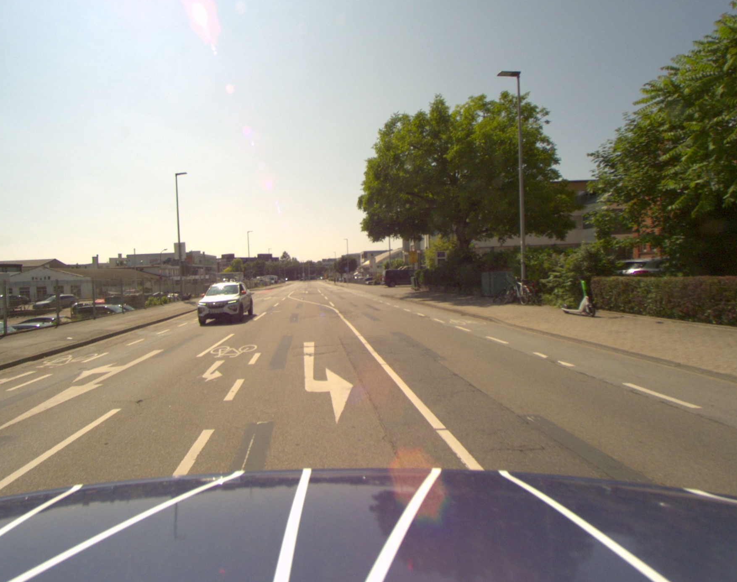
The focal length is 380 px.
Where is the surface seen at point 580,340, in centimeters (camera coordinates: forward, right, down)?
(970, 469, 112)

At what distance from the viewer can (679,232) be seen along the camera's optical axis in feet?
39.4

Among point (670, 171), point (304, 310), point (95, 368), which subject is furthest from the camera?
point (304, 310)

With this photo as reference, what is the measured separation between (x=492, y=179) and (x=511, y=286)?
5769 mm

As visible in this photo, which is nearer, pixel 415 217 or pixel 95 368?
pixel 95 368

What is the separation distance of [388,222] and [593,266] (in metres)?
13.8

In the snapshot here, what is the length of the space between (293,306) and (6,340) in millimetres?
12391

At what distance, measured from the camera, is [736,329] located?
9227 millimetres

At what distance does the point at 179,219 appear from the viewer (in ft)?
83.4

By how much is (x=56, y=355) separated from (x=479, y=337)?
10664mm

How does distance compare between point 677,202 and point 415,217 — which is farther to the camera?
point 415,217

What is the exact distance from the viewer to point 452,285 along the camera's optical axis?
24170 mm

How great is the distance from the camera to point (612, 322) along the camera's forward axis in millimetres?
11708

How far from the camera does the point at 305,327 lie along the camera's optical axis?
12.6m

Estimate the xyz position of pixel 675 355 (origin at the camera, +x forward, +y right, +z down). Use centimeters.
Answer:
(803, 545, 115)

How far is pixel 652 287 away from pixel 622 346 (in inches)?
121

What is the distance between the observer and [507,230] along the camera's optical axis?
21832 millimetres

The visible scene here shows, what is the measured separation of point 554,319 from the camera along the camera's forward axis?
12995 mm

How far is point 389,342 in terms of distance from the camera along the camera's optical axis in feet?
31.6

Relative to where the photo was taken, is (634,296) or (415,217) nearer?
(634,296)

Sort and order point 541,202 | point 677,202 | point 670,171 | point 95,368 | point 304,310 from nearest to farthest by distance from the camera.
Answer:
point 95,368 → point 677,202 → point 670,171 → point 304,310 → point 541,202

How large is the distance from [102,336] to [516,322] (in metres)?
13.1

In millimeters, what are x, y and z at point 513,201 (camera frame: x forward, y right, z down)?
(22146, 7561, -4906)
